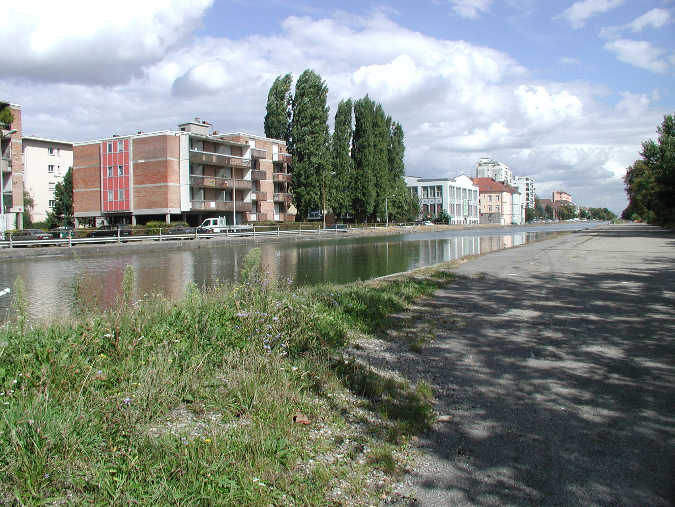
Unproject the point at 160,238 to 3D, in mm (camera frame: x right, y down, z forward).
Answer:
(-14501, -1257, 41625)

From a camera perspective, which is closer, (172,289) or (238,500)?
(238,500)

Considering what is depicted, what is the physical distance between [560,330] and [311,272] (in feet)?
47.5

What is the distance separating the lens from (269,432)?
3.73 metres

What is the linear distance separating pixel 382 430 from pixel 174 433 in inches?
62.0

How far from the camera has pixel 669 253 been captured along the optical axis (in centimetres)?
1992

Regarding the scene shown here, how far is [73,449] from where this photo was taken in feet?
10.3

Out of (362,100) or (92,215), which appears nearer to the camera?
(92,215)

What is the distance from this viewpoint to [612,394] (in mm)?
4688

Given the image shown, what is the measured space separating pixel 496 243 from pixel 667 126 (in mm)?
21480

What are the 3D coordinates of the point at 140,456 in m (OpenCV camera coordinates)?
(-1.25, 1.28, 3.22)

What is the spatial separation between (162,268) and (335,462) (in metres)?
21.4

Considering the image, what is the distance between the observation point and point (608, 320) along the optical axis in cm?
768

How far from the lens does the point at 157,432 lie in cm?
370

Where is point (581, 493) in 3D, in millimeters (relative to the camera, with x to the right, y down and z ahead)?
(1508, 1486, 3141)

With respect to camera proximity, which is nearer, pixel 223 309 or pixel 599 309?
pixel 223 309

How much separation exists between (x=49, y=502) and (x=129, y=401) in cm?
87

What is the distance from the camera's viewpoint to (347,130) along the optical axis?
76125mm

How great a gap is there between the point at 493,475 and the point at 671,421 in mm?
1811

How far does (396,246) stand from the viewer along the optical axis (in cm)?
4044

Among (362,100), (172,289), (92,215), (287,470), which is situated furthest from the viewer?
(362,100)

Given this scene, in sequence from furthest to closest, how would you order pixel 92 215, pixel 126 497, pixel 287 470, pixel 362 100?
pixel 362 100
pixel 92 215
pixel 287 470
pixel 126 497

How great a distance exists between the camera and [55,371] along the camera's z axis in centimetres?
412
